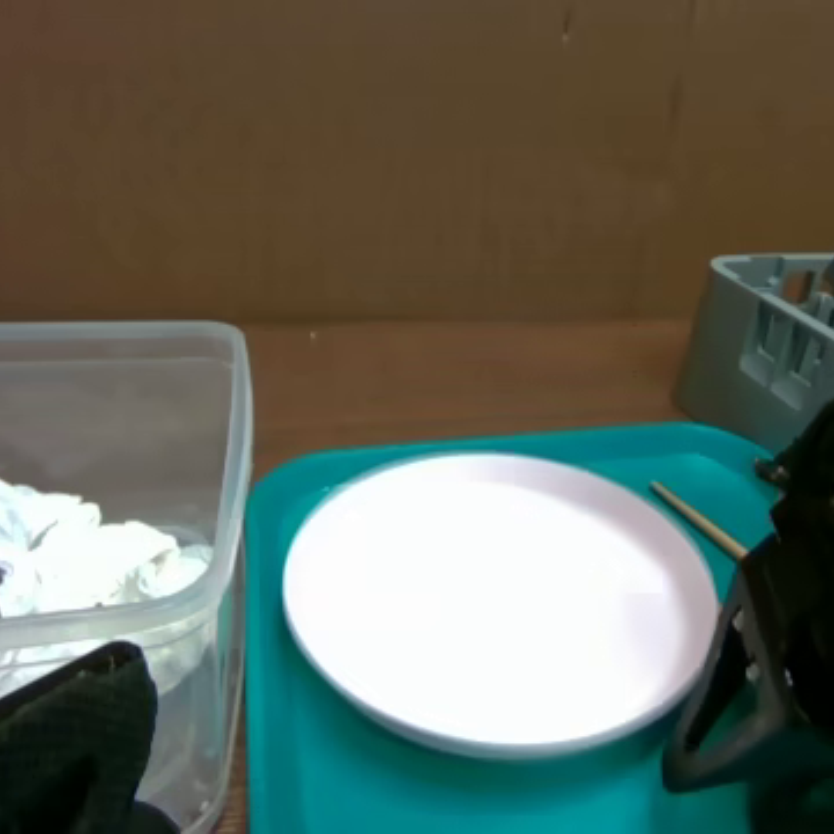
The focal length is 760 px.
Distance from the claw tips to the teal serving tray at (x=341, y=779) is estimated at 200mm.
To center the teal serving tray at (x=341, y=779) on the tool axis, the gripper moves 61mm left and 156mm down.
